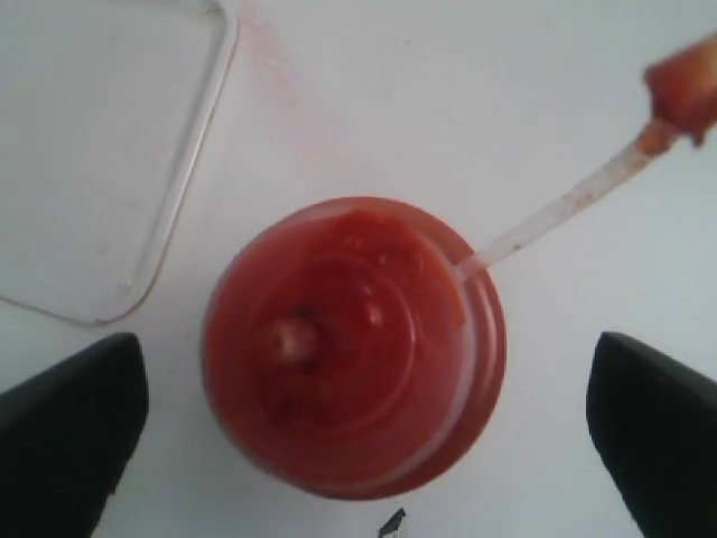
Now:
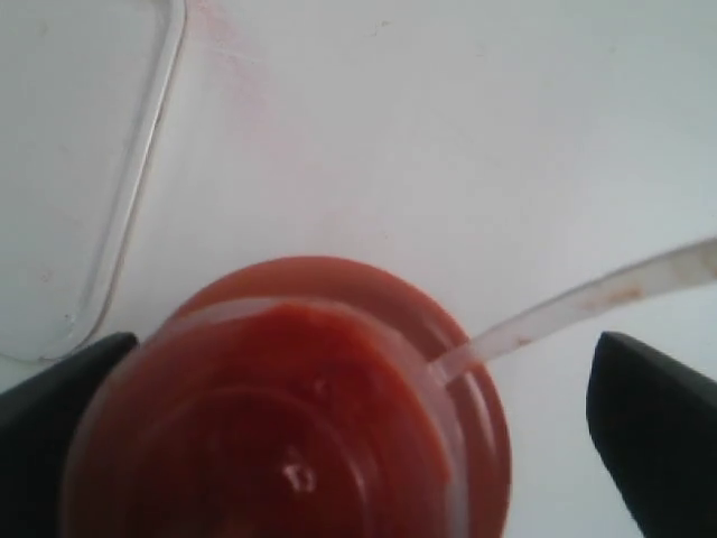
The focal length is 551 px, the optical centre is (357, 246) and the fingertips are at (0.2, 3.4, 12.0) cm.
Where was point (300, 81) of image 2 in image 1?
[333, 87]
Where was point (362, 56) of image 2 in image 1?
[387, 67]
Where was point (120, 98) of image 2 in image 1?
[177, 98]
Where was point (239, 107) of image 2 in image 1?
[279, 109]
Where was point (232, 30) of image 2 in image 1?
[276, 44]
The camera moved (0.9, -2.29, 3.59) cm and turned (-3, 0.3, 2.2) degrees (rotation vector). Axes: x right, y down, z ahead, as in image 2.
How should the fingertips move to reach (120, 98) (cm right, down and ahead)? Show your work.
Match in image 1: (177, 98)
Lens distortion: small
With the camera's turn undone = (177, 98) rotated by (3, -0.3, -2.2) degrees = (165, 74)
Shift in x = 165 - 120 = 45 px
Pixels from centre = 165 - 357 = -192 px
Depth = (focal length · move right - pixels from centre · move ahead) / shift = (551 · 0.9 - (-192) · 3.59) / 45 = (495.9 - (-689.28)) / 45 = 1185.18 / 45 = 26.3 cm
Right of the camera ≈ -11.1 cm
Down from the camera ≈ -7.0 cm
From the fingertips = (right, down, depth) - fingertips = (-11.1, -7.0, 26.3) - (0.2, 3.4, 12.0) = (-11.3, -10.4, 14.3) cm
Between the fingers? no
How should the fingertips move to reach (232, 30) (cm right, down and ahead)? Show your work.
Match in image 1: (276, 44)
Lens distortion: small
With the camera's turn undone = (276, 44) rotated by (3, -0.3, -2.2) degrees = (263, 14)
Shift in x = 263 - 232 = 31 px
Pixels from centre = 263 - 357 = -94 px
Depth = (focal length · move right - pixels from centre · move ahead) / shift = (551 · 0.9 - (-94) · 3.59) / 31 = (495.9 - (-337.46)) / 31 = 833.36 / 31 = 26.9 cm
Right of the camera ≈ -6.0 cm
Down from the camera ≈ -10.4 cm
From the fingertips = (right, down, depth) - fingertips = (-6.0, -10.4, 26.9) - (0.2, 3.4, 12.0) = (-6.2, -13.8, 14.9) cm
Between the fingers? no
